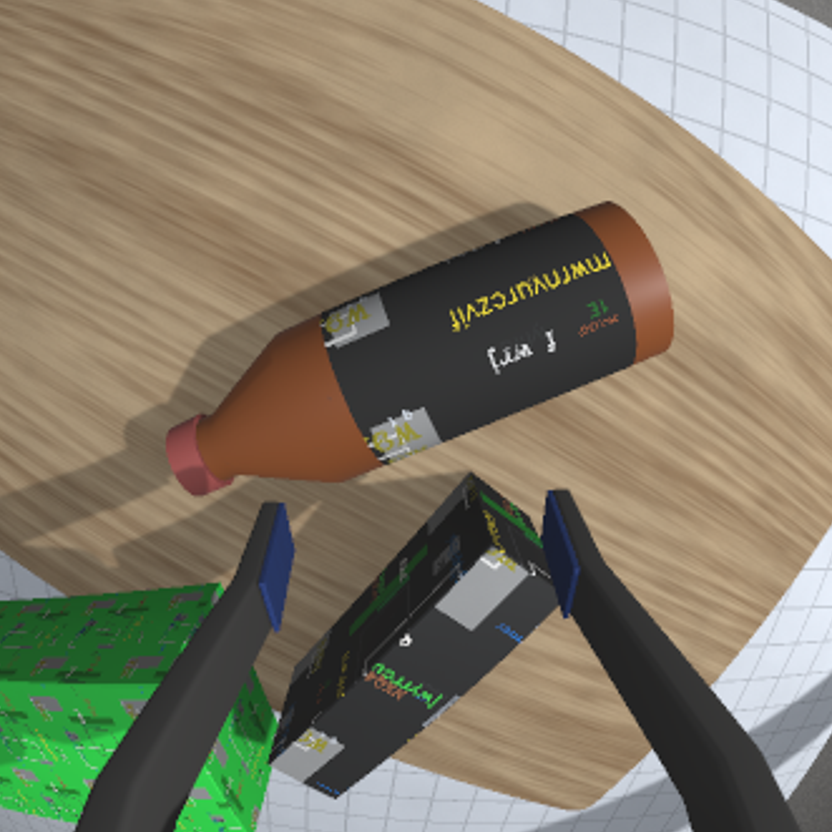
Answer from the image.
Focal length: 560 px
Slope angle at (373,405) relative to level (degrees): 7
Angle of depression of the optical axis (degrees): 77
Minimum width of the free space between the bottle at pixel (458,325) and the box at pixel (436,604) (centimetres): 2.6
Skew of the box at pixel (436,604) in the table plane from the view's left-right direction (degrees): 51
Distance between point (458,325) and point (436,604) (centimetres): 9.0
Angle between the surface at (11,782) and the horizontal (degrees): 0
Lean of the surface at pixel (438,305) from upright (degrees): 54
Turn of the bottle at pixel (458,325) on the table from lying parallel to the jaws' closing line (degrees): 20
